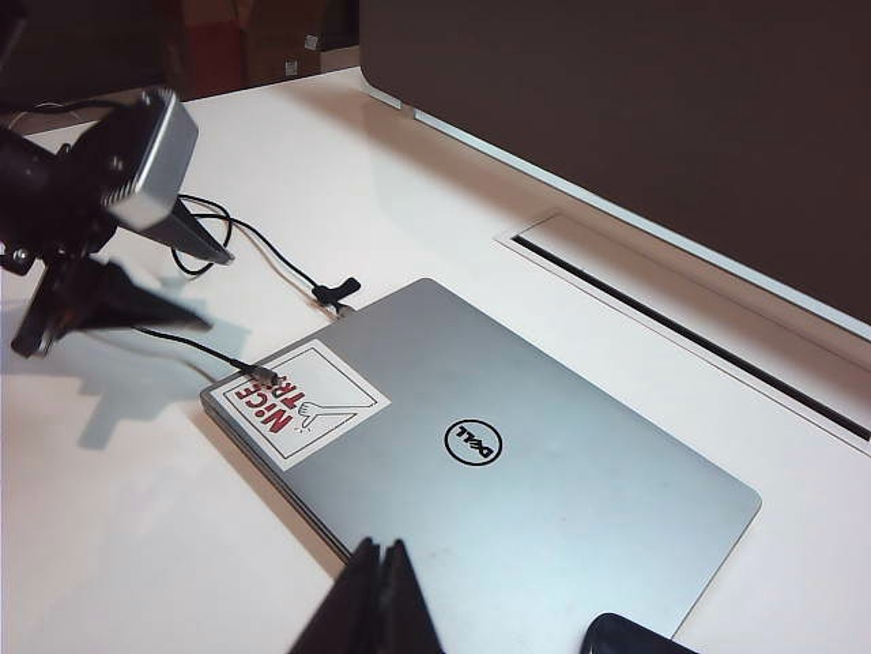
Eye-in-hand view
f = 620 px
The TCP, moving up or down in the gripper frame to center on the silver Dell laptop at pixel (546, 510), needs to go 22.1 cm down.
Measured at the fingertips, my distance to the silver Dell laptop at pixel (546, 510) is 31.3 cm.
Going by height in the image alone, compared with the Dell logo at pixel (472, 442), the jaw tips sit lower.
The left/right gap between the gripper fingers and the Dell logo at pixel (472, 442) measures 2.4 cm to the right.
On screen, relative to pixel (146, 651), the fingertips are higher.
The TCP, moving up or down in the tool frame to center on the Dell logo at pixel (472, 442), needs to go 20.9 cm down.
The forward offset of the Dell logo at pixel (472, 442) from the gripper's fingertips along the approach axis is 25.9 cm.
